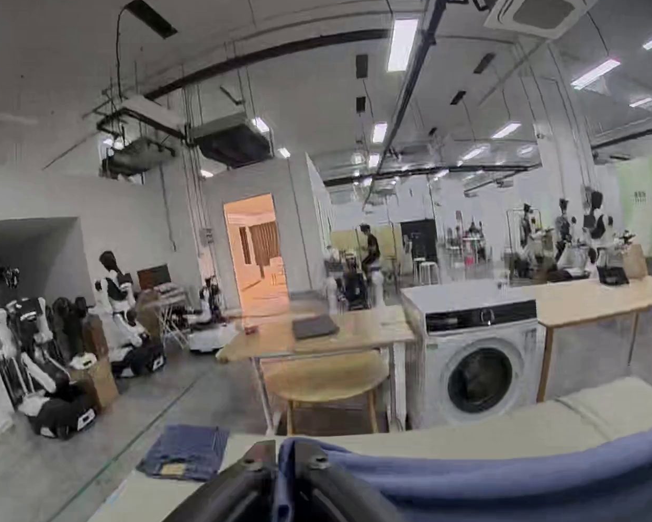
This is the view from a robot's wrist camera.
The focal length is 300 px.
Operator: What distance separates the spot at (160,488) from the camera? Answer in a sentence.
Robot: It's about 610 mm away.
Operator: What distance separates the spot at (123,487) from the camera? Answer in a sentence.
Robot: It's about 587 mm away.
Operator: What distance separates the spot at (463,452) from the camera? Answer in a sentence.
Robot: It's about 690 mm away.
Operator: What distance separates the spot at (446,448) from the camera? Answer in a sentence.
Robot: It's about 728 mm away.
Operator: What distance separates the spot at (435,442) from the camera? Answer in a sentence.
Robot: It's about 766 mm away.
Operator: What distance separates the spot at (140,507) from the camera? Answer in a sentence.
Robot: It's about 512 mm away.
